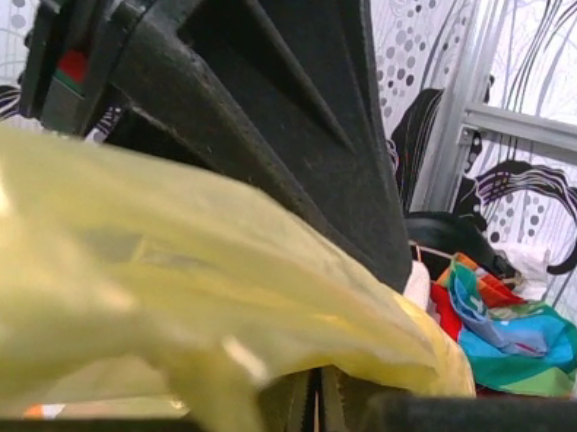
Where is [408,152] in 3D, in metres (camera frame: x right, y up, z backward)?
(0.174, 0.091, -0.824)

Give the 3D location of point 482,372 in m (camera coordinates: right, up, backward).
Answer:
(0.204, -0.165, -0.578)

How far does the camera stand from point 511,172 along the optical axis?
2.475 ft

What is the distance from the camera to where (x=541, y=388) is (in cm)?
59.1

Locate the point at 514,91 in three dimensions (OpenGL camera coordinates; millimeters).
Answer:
(303, 167, -754)

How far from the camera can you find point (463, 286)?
2.019 feet

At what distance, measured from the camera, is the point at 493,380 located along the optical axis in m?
0.581

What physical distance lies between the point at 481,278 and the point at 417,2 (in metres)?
0.361

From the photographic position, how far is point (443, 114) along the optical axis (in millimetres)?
823

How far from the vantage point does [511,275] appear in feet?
2.295

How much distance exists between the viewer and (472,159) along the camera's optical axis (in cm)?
80.9

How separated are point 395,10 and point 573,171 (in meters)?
0.299

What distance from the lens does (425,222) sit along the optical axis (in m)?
0.694

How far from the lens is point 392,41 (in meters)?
0.737

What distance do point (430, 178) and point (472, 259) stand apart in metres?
0.209

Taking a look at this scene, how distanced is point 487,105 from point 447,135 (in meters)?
0.070
